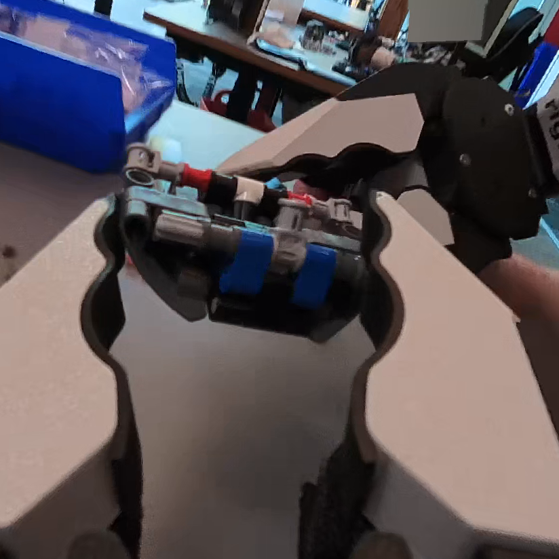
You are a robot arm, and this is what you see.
Question: Say which is nearer to the lens: point [551, 263] or point [23, 178].
Answer: Point [23, 178]

Question: Point [51, 288] is how far from the camera? No need to be exact. Don't use digits.
Answer: Ten centimetres

Question: quick q: point [64, 78] farther from cam than point [321, 465]? Answer yes or no.
Answer: Yes

Question: is the camera less than 4 centimetres away from point [528, 346]
Answer yes or no.
Answer: No

